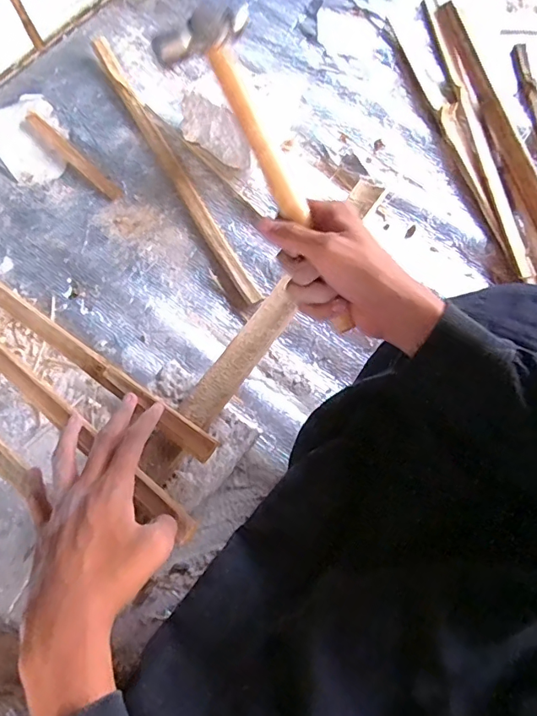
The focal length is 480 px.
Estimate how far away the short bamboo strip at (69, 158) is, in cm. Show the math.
Endpoints: (25, 117), (120, 197)
Real size ≈ 17.5 cm
Apparent size = √((120 - 25)² + (197 - 117)²) = 124 px
Distance from the camera = focal length × real size / apparent size = 480 × 17.5 / 124 = 67.7 cm
